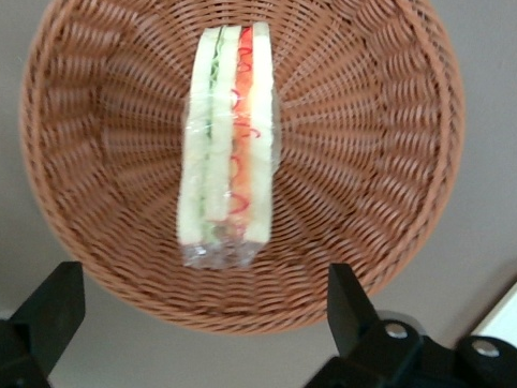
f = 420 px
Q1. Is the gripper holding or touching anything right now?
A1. No, the gripper's jaws are open and not holding anything.

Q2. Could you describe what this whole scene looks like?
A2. A round, brown woven basket sits on a plain grey surface, seen from above. Inside it is a wrapped sandwich with white bread and a red and green filling showing. Two black gripper jaws reach in from the bottom of the view, and part of a white object shows at the right edge.

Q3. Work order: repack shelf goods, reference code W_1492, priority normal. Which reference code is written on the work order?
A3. The reference code on the work order is W_1492.

Q4. gripper to the basket seen at <366, 14>: go left or go right? Tell me briefly.
A4. Right, no doubt.

Q5. Before grasping the sandwich seen at <229, 147>, what lateral and vertical alignment move is needed in cm? Answer in a sentence.
A5. It needs 0.6 cm to the right and 3.5 cm up.

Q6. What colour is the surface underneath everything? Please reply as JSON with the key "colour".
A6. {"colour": "grey"}

